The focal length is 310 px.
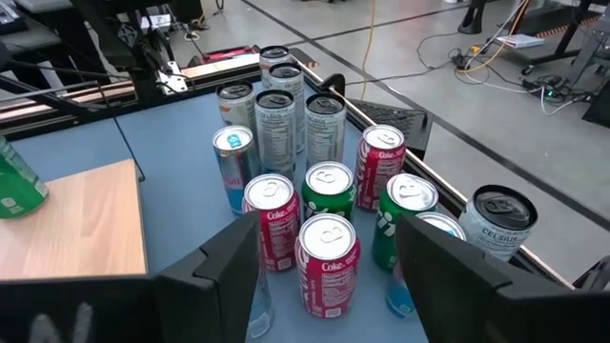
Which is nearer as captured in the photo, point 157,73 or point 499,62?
point 157,73

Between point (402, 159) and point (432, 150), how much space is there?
1637 mm

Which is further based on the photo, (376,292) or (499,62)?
(499,62)

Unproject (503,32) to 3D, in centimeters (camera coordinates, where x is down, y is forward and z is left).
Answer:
(-137.8, 299.7, -190.5)

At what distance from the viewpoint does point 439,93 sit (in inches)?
96.57

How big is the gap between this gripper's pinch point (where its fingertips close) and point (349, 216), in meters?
0.269

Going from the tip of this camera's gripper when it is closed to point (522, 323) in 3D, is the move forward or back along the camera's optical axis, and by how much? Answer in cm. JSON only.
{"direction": "back", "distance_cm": 5.4}

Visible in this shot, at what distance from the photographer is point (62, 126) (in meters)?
0.672

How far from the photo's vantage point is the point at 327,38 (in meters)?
3.410

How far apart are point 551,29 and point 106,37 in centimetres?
379.1

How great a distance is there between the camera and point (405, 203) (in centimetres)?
33.2

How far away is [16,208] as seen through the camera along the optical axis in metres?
0.410

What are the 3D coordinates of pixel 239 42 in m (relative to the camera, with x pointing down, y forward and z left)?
(-1.432, 3.364, 0.765)

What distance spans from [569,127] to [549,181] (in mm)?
684

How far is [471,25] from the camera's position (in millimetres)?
3368

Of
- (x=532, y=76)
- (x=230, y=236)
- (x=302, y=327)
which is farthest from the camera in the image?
(x=532, y=76)

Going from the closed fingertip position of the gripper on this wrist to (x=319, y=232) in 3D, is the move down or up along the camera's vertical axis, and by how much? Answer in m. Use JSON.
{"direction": "down", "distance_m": 0.039}

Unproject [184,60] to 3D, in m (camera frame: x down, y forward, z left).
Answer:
(-1.089, 2.965, 1.210)

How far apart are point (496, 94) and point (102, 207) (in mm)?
2745

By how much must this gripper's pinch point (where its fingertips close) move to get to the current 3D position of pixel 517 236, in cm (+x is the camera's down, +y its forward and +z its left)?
(3.6, 15.3, -16.7)

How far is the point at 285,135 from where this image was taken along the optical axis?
442mm

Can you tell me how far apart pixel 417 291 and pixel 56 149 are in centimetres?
75.4

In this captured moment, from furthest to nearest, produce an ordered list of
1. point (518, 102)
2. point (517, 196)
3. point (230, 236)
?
point (518, 102) > point (517, 196) > point (230, 236)

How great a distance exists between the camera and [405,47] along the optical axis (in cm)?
318.9

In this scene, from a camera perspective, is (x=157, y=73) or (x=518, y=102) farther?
(x=518, y=102)

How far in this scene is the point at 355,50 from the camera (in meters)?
3.134

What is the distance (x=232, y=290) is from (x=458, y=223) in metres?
0.287
